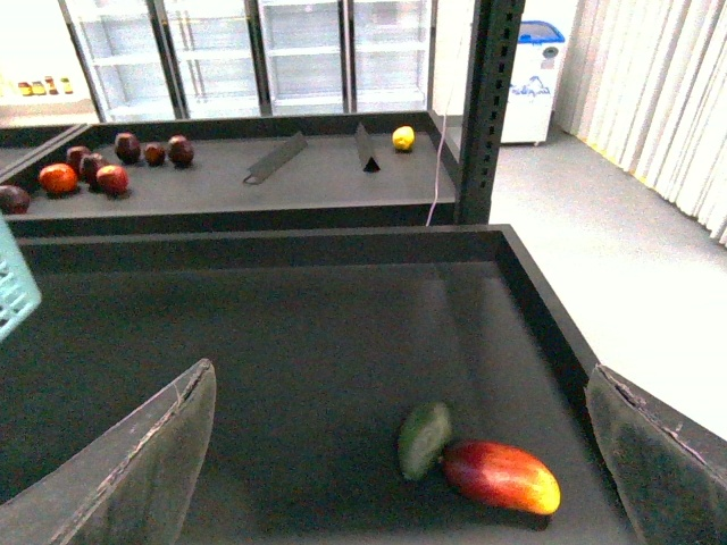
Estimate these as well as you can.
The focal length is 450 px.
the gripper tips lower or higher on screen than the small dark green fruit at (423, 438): higher
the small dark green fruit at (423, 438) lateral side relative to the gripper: right
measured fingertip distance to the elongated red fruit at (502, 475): 0.424 meters
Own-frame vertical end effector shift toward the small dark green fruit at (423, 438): down
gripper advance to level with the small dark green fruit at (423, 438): 0.271 meters
